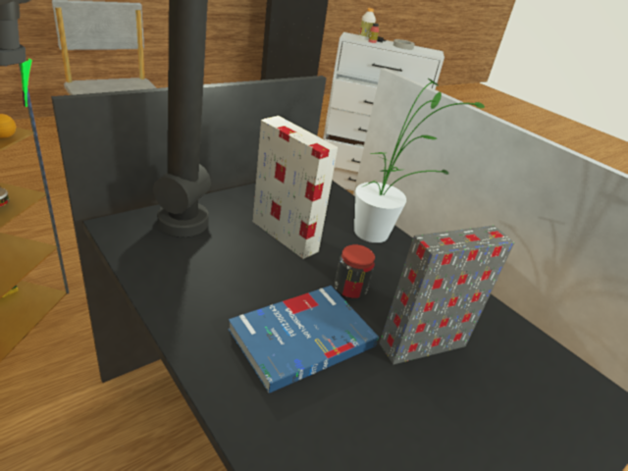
The depth gap between the box at (x=443, y=290) and the farther jar at (x=354, y=271) is 17.7 cm.
The range from the camera to the book at (x=300, y=337) is 91.1 cm.
The spot at (x=76, y=145) lies at roughly 109.2 cm from the camera.
